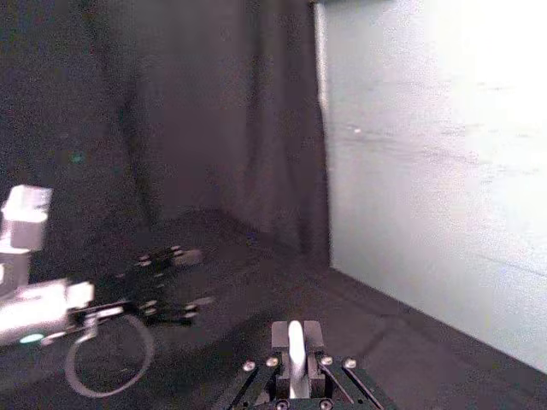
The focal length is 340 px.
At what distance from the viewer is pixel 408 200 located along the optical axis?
779 millimetres

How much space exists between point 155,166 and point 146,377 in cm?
51.5

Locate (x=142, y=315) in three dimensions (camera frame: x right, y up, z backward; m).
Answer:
(-0.144, -0.122, -0.370)

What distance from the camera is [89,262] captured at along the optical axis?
70.6cm

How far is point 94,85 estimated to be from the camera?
685 mm

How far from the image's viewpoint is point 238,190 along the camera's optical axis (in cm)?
92.2

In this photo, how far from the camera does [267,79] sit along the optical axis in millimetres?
829

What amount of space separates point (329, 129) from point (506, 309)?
573mm

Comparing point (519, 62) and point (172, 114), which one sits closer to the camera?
point (519, 62)

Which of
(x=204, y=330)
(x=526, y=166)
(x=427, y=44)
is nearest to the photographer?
(x=204, y=330)

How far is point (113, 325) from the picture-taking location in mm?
506

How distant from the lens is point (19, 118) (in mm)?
636

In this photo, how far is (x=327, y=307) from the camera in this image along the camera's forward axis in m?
0.503

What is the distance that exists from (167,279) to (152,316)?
0.826ft

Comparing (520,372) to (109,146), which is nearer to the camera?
(520,372)

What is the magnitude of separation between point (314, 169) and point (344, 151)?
9.1cm

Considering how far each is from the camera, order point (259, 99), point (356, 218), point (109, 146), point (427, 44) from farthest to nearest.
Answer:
1. point (356, 218)
2. point (259, 99)
3. point (109, 146)
4. point (427, 44)

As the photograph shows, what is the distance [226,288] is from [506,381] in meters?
0.396

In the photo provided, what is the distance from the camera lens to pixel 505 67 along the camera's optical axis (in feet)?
1.843

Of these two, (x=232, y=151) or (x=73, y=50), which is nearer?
(x=73, y=50)

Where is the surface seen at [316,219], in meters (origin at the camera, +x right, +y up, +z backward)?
(0.123, -0.039, -0.957)

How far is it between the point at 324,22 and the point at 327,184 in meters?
0.406

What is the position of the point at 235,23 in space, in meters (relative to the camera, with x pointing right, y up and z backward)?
(-0.086, 0.417, -0.766)
